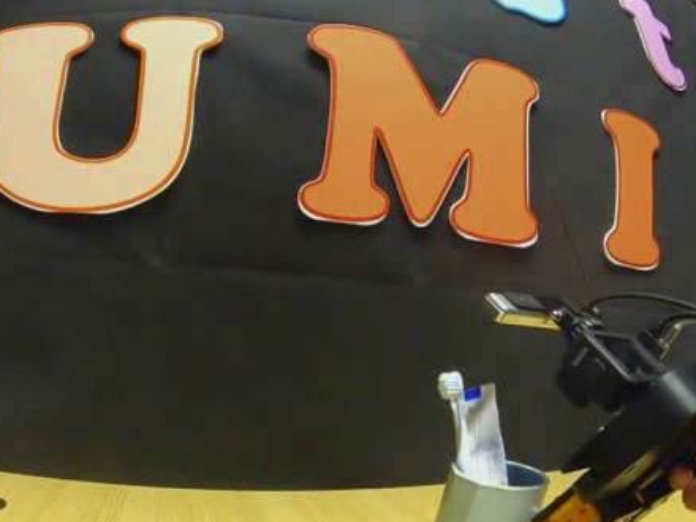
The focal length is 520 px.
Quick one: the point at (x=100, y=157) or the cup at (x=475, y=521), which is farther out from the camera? point at (x=100, y=157)
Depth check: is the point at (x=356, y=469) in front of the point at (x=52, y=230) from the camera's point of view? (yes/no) no
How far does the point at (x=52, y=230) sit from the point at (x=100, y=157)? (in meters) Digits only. 0.12
